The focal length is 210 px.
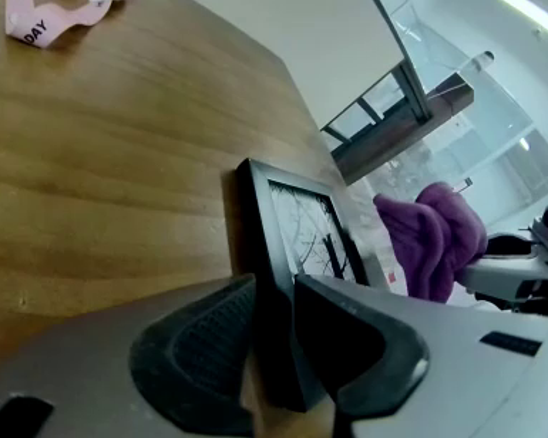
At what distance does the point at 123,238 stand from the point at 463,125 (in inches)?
137.45

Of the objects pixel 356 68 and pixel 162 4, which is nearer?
pixel 162 4

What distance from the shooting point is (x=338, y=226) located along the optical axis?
0.666 feet

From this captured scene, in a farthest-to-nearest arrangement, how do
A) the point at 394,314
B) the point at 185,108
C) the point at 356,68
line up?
the point at 356,68
the point at 185,108
the point at 394,314

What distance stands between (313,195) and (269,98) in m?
0.156

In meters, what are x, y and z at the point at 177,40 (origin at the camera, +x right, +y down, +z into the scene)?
(-0.108, -0.189, 0.168)

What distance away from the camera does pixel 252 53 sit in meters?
0.299

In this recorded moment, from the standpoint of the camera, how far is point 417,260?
0.171 meters

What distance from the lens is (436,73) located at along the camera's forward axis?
87.57 inches

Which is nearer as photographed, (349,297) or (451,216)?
(349,297)

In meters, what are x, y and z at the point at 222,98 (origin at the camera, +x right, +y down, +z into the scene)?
(-0.051, -0.115, 0.182)

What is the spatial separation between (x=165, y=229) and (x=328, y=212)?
14.7 centimetres

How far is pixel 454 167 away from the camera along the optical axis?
7.398 ft

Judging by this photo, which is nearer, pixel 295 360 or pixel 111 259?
pixel 111 259

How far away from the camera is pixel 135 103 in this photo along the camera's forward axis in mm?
113

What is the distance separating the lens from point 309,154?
26.3 centimetres

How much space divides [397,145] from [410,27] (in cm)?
345.1

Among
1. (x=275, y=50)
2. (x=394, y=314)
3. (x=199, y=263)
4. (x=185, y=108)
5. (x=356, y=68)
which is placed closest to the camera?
(x=394, y=314)

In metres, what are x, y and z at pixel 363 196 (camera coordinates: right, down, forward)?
(1.244, -0.277, 2.835)

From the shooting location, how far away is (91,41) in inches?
3.75

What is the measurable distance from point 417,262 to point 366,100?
82.0 centimetres

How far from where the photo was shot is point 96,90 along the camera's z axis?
0.094 metres

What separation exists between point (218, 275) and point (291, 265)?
4.8cm
